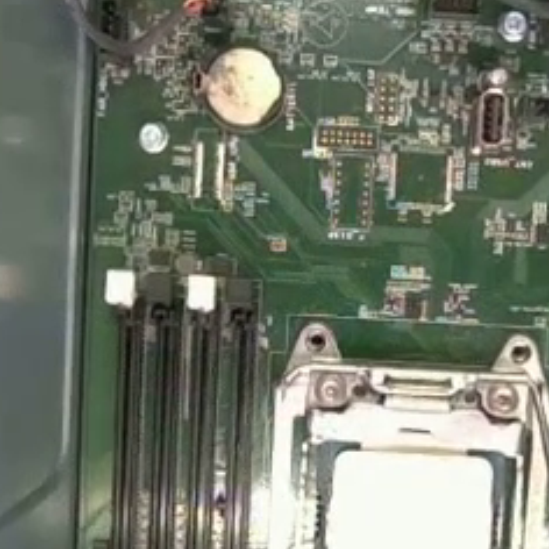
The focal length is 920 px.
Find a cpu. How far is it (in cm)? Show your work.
Location: (419, 519)
Opposite edges: (324, 527), (492, 535)
Apparent size = sqrt((492 - 324)**2 + (535 - 527)**2) = 168 px
True size ~ 4.6 cm
Distance from the camera = focal length * true size / apparent size = 920 * 4.6 / 168 = 25.2 cm
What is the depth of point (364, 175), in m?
0.251
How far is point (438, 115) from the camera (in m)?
0.251
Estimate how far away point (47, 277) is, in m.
0.227
